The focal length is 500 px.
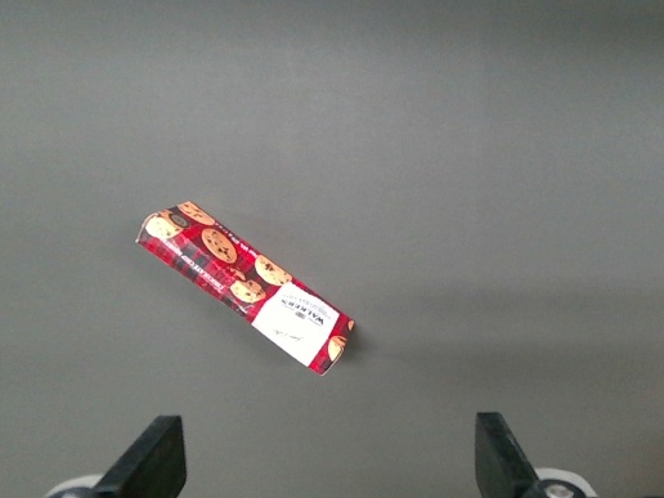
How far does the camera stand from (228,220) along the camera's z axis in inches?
21.78

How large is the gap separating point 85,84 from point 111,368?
1.033 ft

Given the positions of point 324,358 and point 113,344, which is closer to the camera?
point 324,358

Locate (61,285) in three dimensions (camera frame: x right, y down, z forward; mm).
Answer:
(-302, 41, 574)

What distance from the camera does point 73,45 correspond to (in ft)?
1.754

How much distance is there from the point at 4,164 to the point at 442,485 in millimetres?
619

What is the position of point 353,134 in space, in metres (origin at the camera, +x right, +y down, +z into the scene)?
(0.023, -0.121, 0.530)

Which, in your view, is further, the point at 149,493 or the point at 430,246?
the point at 430,246

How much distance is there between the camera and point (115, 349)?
58.3 cm

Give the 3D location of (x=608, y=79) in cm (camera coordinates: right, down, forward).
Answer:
(28.7, -17.7, 50.2)

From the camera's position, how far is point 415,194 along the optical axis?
53.5 cm

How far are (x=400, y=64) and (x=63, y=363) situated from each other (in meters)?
0.504

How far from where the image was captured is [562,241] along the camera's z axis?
53.2 cm

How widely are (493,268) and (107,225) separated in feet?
1.401

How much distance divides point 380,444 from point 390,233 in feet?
0.834

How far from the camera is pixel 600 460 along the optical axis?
57.7 centimetres

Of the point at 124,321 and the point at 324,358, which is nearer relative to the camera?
the point at 324,358

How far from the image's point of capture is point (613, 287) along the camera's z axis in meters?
0.536

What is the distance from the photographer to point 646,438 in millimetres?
565

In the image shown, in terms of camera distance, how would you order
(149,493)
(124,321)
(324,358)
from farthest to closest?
(124,321) → (324,358) → (149,493)

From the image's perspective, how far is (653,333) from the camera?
1.778 ft

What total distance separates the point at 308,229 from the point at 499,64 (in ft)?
0.868

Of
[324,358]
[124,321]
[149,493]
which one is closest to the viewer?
[149,493]
